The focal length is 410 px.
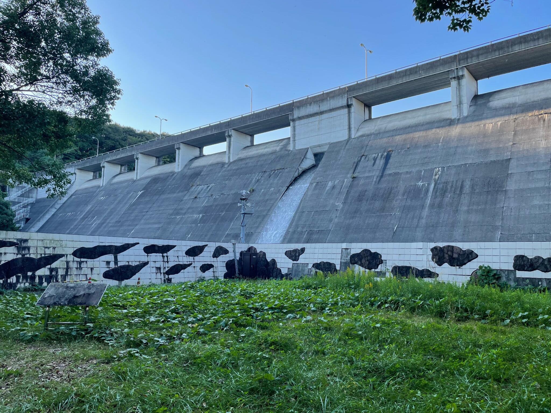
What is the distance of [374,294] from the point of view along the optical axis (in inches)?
370

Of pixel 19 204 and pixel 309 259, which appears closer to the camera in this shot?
pixel 309 259

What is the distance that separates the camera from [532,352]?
4.81 m

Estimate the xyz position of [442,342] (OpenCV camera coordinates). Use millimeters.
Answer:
(2165, 1770, 5340)

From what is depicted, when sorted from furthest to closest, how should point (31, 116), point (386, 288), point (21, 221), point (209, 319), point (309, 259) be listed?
point (21, 221)
point (309, 259)
point (31, 116)
point (386, 288)
point (209, 319)

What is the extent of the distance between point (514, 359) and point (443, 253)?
10.6 m

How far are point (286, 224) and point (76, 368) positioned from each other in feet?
55.5

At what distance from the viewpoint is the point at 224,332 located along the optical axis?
20.1 ft

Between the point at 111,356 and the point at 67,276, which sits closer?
the point at 111,356

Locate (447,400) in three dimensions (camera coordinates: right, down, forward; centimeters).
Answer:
(153, 173, 366)

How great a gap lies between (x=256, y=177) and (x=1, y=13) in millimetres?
16993

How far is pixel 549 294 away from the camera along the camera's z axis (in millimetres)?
9258

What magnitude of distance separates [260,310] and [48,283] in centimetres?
798

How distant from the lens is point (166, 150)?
38.2 meters

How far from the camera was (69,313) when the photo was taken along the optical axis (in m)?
6.90

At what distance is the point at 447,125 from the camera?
65.7 ft

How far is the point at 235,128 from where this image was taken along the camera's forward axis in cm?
3077

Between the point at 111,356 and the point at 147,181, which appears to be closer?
the point at 111,356

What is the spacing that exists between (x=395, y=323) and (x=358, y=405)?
10.2 ft

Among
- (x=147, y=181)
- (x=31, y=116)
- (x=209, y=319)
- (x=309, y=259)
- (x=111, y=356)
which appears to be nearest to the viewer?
(x=111, y=356)

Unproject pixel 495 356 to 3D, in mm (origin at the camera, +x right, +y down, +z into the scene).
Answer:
(2465, 1686, 4613)

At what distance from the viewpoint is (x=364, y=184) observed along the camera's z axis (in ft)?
66.2

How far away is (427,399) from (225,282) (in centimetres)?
1179
